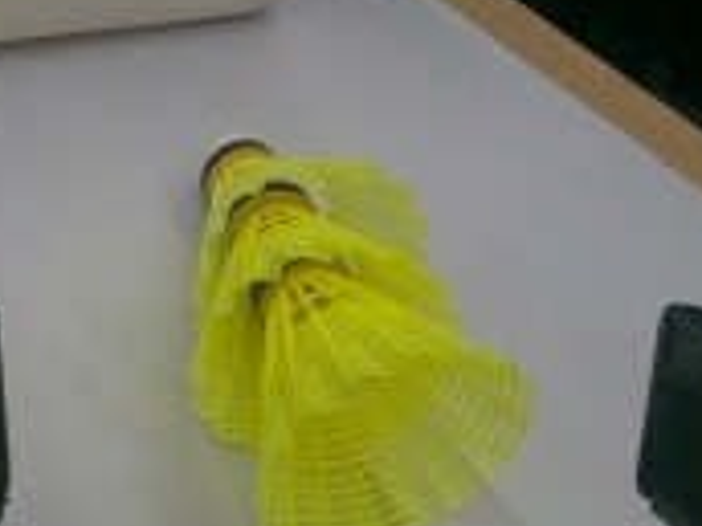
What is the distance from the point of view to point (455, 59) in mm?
416

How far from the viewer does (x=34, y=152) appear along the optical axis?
0.275m

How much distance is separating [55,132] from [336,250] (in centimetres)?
12.6

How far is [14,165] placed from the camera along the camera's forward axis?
0.877 ft

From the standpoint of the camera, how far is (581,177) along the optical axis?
0.375 meters

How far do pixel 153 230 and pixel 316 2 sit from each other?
0.188 m

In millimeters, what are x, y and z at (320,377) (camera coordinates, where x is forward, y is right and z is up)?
(190, -7, -24)

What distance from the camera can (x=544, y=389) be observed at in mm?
276

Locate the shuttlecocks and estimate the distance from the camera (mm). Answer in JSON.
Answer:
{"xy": [336, 373], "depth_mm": 188}

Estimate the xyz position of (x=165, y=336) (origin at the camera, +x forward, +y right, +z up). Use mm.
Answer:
(239, -51, -20)

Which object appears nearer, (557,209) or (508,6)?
(557,209)

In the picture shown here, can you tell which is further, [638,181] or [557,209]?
[638,181]

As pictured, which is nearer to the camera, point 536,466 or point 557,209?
point 536,466

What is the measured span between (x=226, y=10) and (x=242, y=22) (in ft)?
0.053

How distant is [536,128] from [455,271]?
11.7cm

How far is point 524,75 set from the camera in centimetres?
42.7

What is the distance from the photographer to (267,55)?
1.195ft

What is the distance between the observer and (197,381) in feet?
0.708
